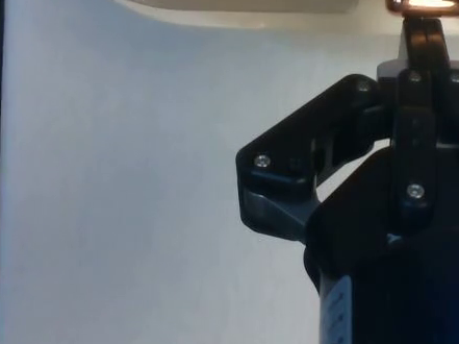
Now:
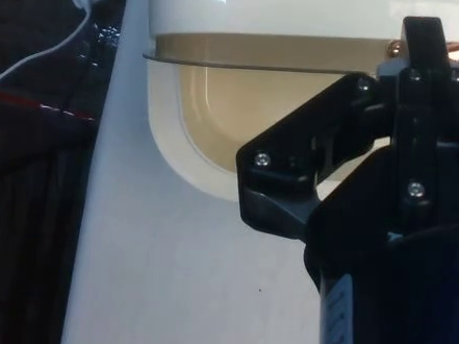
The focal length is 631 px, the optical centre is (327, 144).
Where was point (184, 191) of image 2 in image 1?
[133, 25]
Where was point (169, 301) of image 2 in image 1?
[126, 170]
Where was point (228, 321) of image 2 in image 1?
[204, 194]
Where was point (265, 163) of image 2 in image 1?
moved
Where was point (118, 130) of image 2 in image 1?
out of view
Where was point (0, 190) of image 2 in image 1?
out of view
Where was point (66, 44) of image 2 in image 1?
out of view
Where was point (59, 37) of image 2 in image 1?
out of view
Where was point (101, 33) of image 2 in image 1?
out of view
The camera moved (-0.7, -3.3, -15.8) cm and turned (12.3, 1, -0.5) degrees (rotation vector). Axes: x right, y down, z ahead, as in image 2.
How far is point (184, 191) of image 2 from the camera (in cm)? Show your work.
Same point in image 1: (133, 25)
Lens distortion: small
Without the rotation = (133, 25) rotated by (-12.3, -1, 0.5) degrees = (125, 160)
Disparity in x = 125 − 184 = -59 px
Pixels from centre = 125 − 327 = -202 px
Depth = (focal length × move right − pixels from centre × move ahead) / disparity = (631 × (-0.7) − (-202) × (-15.8)) / (-59) = (-441.7 − 3191.6) / (-59) = -3633.3 / (-59) = 61.6 cm
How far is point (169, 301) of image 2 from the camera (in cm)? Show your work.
Same point in image 1: (126, 170)
Lens distortion: small
Without the rotation = (126, 170) rotated by (-12.3, -1, 0.5) degrees = (106, 308)
Disparity in x = 106 − 169 = -63 px
Pixels from centre = 106 − 327 = -221 px
Depth = (focal length × move right − pixels from centre × move ahead) / disparity = (631 × (-0.7) − (-221) × (-15.8)) / (-63) = (-441.7 − 3491.8) / (-63) = -3933.5 / (-63) = 62.4 cm
